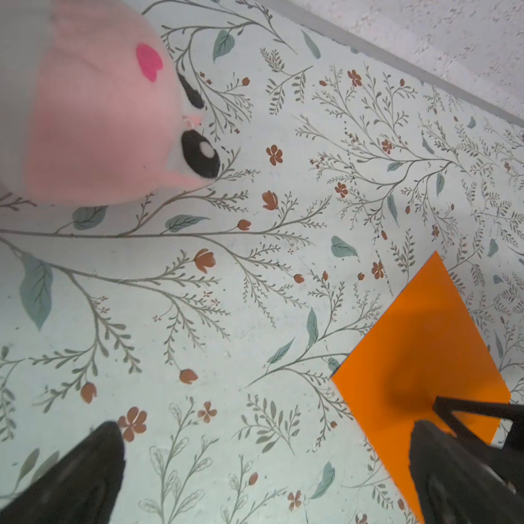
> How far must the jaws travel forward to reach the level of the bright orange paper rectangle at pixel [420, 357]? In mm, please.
172 mm
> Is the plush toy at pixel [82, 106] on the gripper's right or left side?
left
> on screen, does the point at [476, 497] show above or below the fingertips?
below
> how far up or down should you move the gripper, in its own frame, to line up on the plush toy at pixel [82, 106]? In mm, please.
86 mm up
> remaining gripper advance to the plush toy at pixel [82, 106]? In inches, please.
2.8 in
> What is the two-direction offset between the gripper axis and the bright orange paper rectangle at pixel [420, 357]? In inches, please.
6.1 in right / 5.0 in down
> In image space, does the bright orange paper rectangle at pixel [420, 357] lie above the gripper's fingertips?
yes
